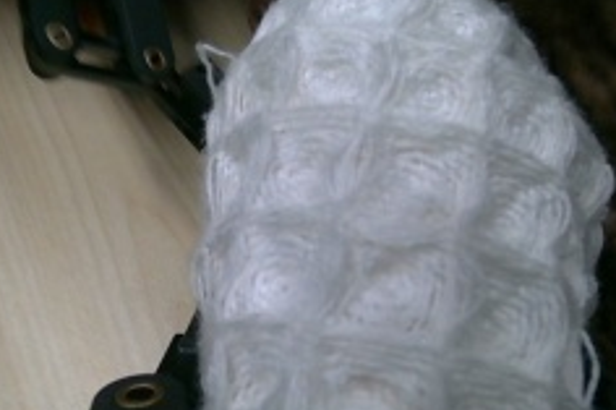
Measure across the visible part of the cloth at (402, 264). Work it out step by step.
Actual size ≈ 5.2 cm
Opposite edges: (198, 260), (594, 268)
Size in the image = √((594 - 198)² + (268 - 260)²) = 396 px
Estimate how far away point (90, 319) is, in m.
0.16
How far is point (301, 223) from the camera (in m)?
0.07
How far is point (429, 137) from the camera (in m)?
0.07
